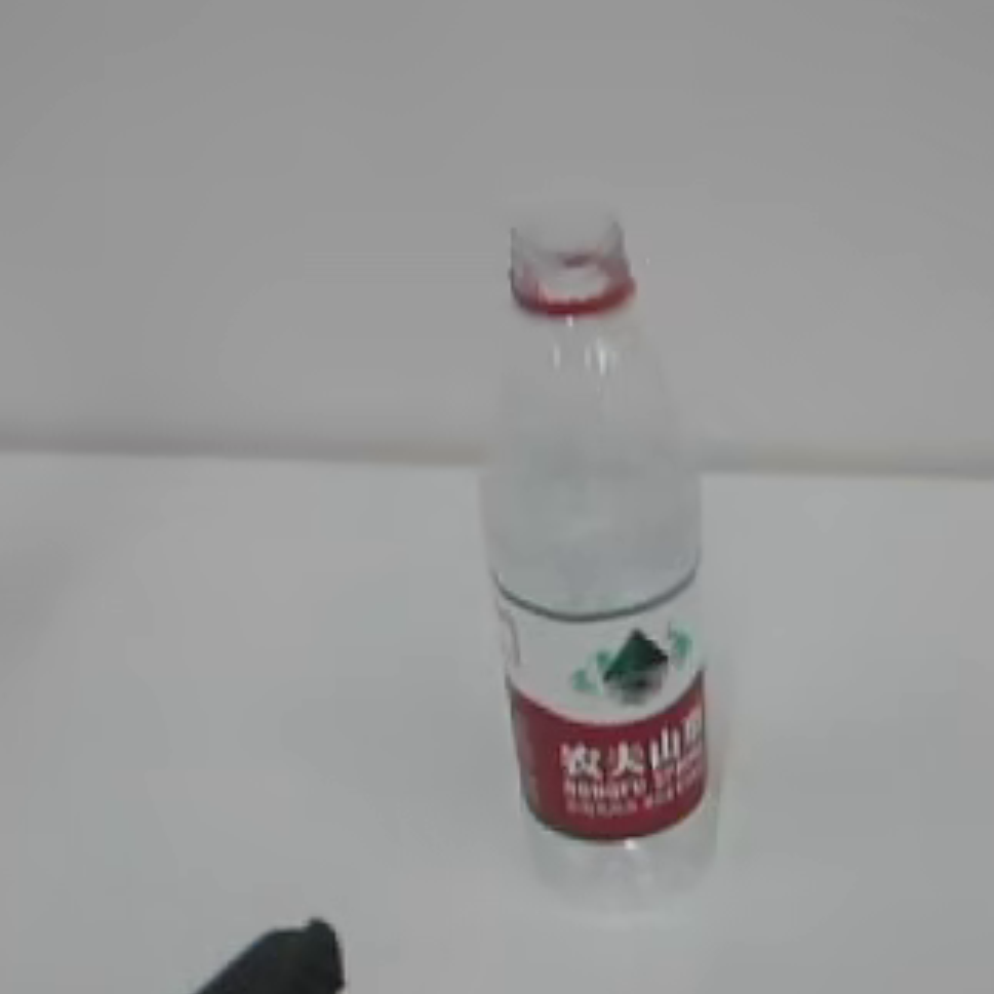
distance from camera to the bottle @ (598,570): 42 centimetres
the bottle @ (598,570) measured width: 6 centimetres
